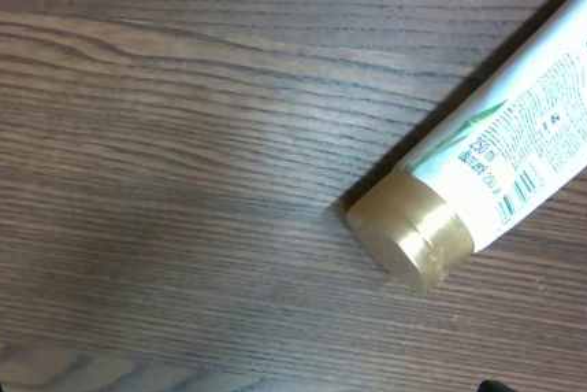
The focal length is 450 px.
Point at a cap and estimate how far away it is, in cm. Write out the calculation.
Location: (408, 226)
Opposite edges: (373, 189), (448, 273)
Apparent size = sqrt((448 - 373)^2 + (273 - 189)^2) = 113 px
Real size ≈ 4.5 cm
Depth = focal length * real size / apparent size = 450 * 4.5 / 113 = 17.9 cm
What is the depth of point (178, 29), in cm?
20.5
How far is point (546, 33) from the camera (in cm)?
17.5
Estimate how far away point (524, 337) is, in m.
0.225
